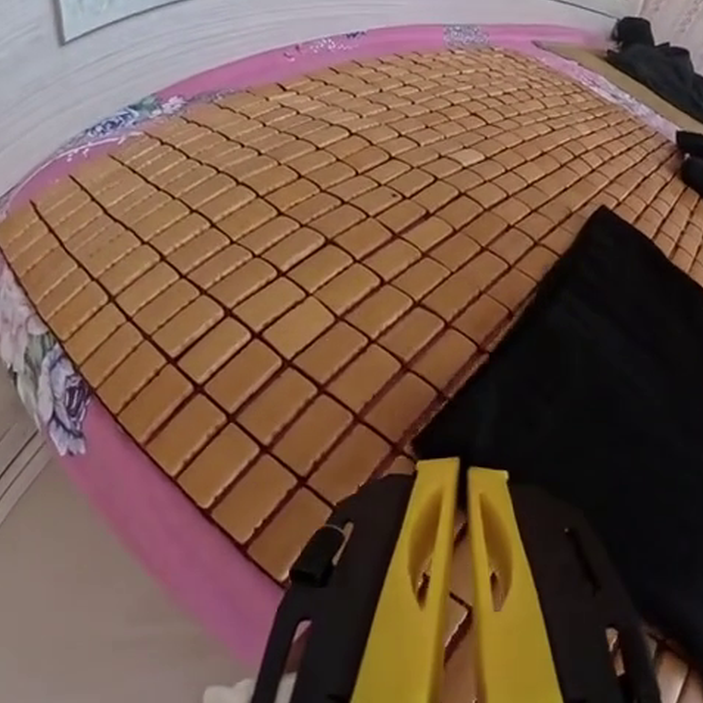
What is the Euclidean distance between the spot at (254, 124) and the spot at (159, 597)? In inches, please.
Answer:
~18 inches
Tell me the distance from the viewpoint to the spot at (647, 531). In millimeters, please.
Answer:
~197 millimeters
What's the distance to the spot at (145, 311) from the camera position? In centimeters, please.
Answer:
~29 centimeters
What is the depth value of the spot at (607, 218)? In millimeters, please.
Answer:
~394 millimeters
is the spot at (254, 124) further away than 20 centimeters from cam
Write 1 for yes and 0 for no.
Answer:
1
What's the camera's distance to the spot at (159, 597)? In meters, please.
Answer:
~0.20 meters
